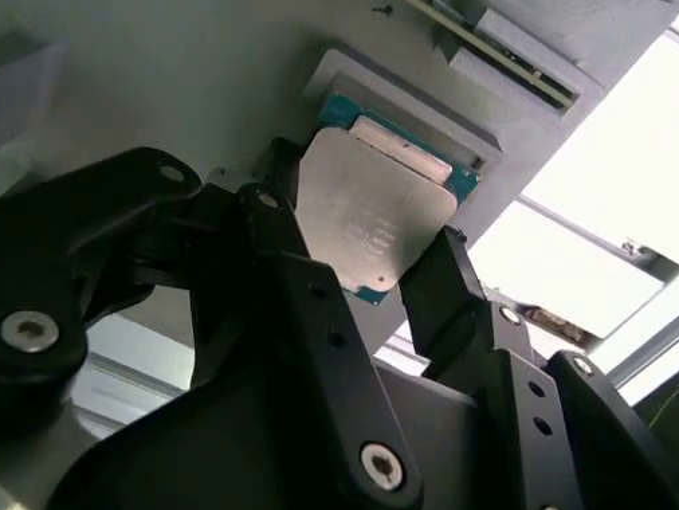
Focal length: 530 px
Looking at this photo, what's the depth of the cpu at (380, 183)? (Unit: mm) Reply in plain English.
=> About 139 millimetres.
I need the depth offset of the surface at (55, 117) relative to the surface at (226, 210), please. (Unit: mm) Reply in plain English.
=> 50 millimetres.
how far is it the surface at (581, 247) to the surface at (54, 44)
(Unit: mm) Reply in plain English.
=> Close to 181 millimetres.
